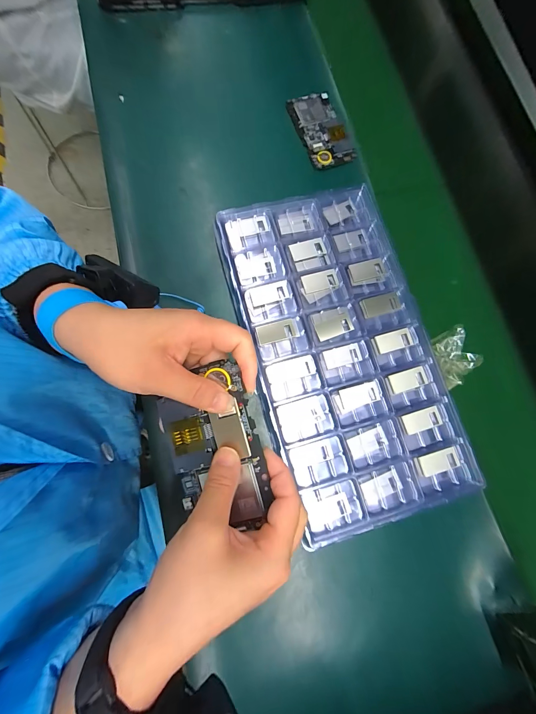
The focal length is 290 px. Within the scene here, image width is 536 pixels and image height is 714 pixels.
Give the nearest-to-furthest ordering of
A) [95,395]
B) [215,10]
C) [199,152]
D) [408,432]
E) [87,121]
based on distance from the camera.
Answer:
[95,395] → [408,432] → [215,10] → [199,152] → [87,121]

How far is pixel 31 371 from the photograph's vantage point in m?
0.204

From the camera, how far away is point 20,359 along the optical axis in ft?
0.654

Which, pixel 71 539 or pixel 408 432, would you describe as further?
pixel 408 432

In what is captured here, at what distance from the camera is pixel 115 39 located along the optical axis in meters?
0.468

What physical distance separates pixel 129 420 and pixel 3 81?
3.034ft

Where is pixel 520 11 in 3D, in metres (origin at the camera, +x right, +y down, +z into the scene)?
(0.403, -0.552, 0.465)

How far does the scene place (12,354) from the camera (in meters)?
0.196

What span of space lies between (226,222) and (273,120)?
1.127 ft

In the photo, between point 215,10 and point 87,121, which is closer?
point 215,10

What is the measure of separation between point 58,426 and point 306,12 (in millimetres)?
696

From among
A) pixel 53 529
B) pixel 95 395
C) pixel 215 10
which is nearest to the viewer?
pixel 53 529

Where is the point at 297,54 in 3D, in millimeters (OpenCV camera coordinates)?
(47, -488, 469)

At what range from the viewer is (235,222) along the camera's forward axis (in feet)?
1.194

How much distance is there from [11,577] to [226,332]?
18.7cm

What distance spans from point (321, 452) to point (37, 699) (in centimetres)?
25.6

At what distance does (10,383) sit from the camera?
0.188 metres

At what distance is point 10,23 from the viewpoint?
1.831 feet

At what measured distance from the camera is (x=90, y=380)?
0.876 ft

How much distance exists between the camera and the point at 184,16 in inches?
18.17

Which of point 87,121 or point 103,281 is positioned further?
point 87,121

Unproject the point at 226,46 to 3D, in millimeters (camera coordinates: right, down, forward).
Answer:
(-68, -503, 472)

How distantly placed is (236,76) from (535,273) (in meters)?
0.679
